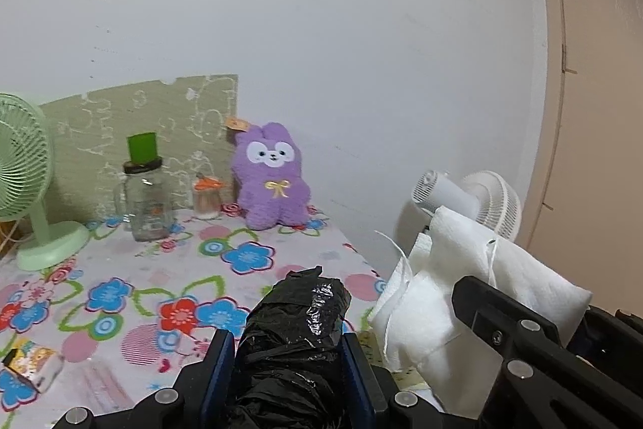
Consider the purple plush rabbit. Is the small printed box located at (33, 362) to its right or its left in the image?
Left.
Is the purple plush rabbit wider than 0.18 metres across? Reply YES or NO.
NO.
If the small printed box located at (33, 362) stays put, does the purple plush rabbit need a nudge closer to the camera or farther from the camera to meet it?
Closer.
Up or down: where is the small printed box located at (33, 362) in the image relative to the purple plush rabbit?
Down.
